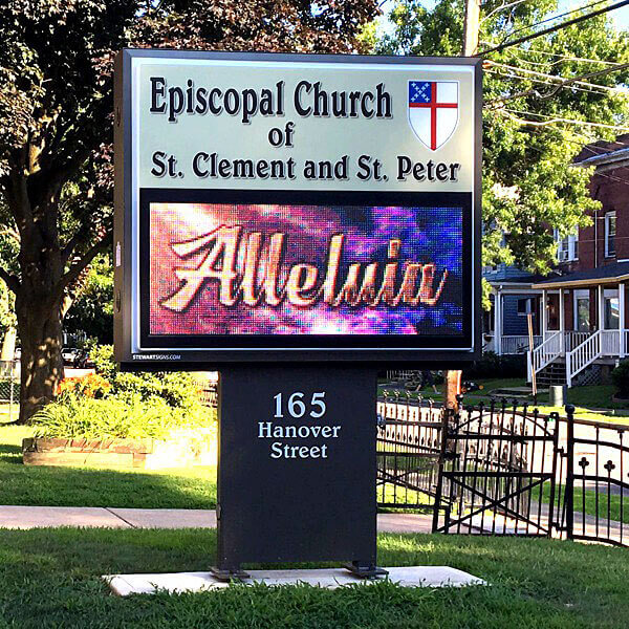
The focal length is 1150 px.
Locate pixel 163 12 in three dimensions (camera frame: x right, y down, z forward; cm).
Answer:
(-271, -541, 2048)

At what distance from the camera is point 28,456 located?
636 inches

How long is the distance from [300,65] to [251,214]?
1.03 metres

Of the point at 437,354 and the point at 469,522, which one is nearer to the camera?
the point at 437,354

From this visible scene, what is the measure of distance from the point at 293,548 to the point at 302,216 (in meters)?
2.14

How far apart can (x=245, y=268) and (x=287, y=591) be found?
1.98 metres

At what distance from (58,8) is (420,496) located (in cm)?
985

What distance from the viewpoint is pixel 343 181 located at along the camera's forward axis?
24.1ft

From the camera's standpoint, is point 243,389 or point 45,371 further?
point 45,371

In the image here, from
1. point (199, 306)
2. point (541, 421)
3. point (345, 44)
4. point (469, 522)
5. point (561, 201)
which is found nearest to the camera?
point (199, 306)

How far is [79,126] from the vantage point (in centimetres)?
2198

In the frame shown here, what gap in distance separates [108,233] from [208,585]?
652 inches

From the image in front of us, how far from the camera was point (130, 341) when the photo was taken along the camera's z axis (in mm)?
7004

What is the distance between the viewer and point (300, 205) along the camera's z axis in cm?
725

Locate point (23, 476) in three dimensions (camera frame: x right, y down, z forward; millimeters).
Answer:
(-3678, 2048, 14484)

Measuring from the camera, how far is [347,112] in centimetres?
740

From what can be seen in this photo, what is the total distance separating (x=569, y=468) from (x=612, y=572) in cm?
288

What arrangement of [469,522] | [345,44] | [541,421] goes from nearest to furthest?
[469,522] < [345,44] < [541,421]

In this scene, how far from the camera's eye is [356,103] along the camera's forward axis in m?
7.41

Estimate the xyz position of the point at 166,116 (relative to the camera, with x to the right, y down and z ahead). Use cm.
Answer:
(-93, -124, 720)

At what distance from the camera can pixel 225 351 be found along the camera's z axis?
23.4ft

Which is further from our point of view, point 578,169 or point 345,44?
point 578,169

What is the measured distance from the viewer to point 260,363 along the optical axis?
24.1ft
